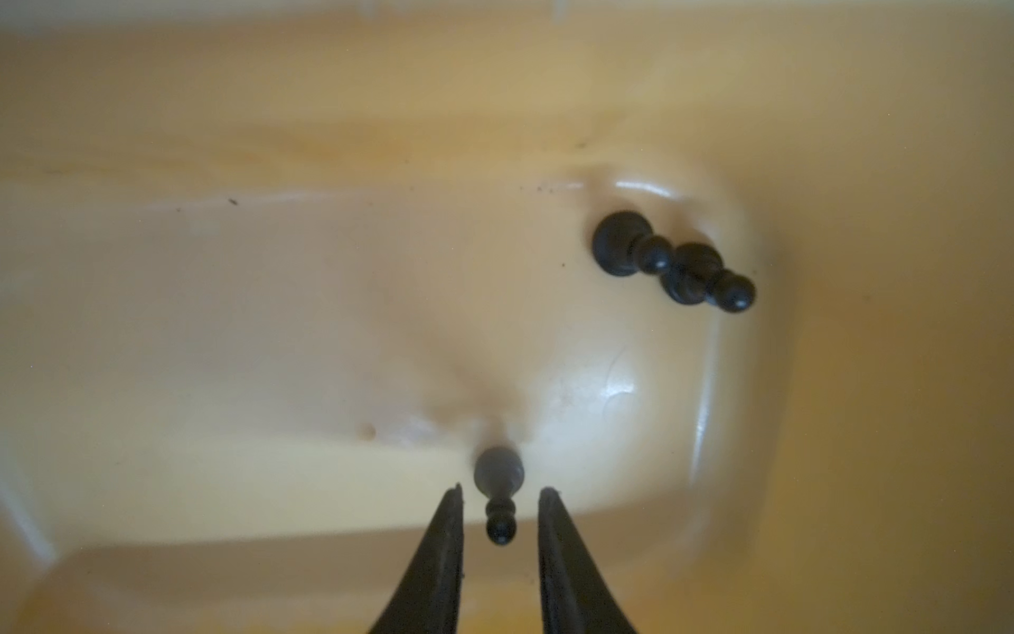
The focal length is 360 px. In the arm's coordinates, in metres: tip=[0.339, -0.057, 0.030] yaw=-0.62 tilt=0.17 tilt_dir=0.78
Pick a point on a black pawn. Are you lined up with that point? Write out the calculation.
Black pawn: at (499, 477)
Going straight down, the gripper lands at: (498, 502)
Gap right in the picture ≈ 0.001 m
Gap up in the picture ≈ -0.001 m
Picture right, in the arm's axes = (cos(yaw), sin(yaw)) = (cos(-0.62), sin(-0.62)) = (0.814, -0.581)
Picture up, in the arm's axes = (-sin(yaw), cos(yaw)) = (0.581, 0.814)
Move = gap right × picture right + gap up × picture up = 0.001 × (0.814, -0.581) + (-0.001) × (0.581, 0.814) = (0.000, -0.001) m
New position = tip + move = (0.339, -0.057) + (0.000, -0.001) = (0.339, -0.058) m
Distance to move = √(0.000² + (-0.001)²) = 0.001 m
Lined up (within 0.02 m)? 0.001 < 0.02, so yes
